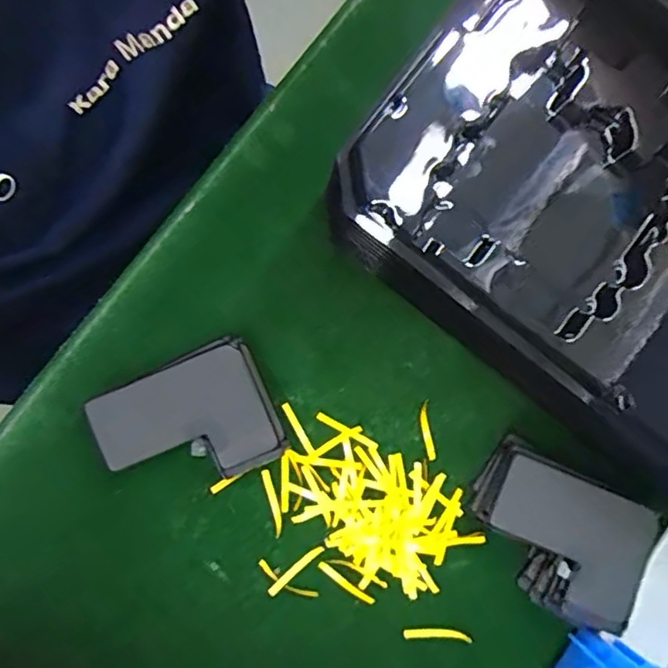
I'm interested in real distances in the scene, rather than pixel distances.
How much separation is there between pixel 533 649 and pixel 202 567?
17.0 cm

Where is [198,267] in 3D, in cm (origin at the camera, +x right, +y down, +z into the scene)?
(-6.8, -3.4, 29.5)

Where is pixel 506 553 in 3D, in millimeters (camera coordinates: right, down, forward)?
(88, 111, 301)

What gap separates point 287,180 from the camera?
0.306m

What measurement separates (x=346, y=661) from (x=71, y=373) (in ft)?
0.643

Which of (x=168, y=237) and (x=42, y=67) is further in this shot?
(x=168, y=237)

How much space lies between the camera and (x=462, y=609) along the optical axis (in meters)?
0.297

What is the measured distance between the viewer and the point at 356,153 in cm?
23.3

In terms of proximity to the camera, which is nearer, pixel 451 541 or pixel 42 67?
pixel 42 67

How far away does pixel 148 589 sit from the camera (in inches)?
11.30

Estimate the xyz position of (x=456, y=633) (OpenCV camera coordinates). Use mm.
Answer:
(61, 149, 294)

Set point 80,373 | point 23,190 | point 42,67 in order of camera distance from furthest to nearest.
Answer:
point 80,373 → point 23,190 → point 42,67

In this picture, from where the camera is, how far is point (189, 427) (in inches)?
11.01

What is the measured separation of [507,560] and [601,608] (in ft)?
0.149

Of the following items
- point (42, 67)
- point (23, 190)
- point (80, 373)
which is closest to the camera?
point (42, 67)

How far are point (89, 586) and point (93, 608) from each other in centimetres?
1.0

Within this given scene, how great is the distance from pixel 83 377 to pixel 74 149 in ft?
0.356

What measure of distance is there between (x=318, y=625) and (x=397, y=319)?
157 millimetres

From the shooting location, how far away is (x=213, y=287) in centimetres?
29.4

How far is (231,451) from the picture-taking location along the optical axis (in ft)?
0.918

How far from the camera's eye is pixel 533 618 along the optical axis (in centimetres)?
29.8

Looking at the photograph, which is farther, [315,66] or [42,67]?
[315,66]

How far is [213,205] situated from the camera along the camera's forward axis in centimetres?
30.0
